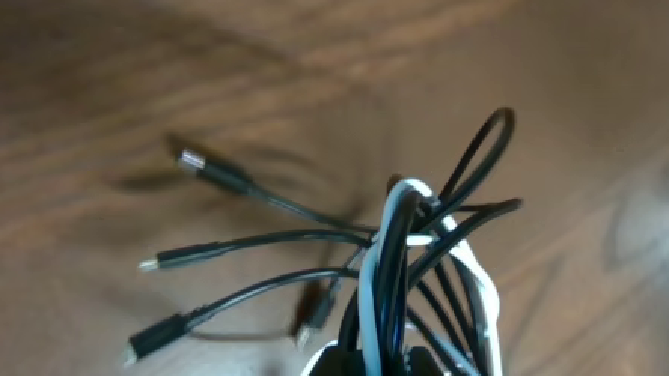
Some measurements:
[request] How much distance separates the camera from the spot at x=573, y=268? Give it in m.
[reply] 0.360m
[request] Looking at this photo, what's the depth of the spot at x=83, y=169? Give it in m.
[reply] 0.258m
[request] I'd like to know the distance between the spot at x=3, y=306 and the spot at x=570, y=77. Give it in m.
[reply] 0.398m
[request] distance camera the spot at x=86, y=60
Give it in m.
[reply] 0.264m
[request] What's farther from the viewpoint: the spot at x=3, y=306 or the spot at x=570, y=77?
[reply] the spot at x=570, y=77
[request] Quick one: depth of the spot at x=94, y=36? Give it in m.
[reply] 0.267m
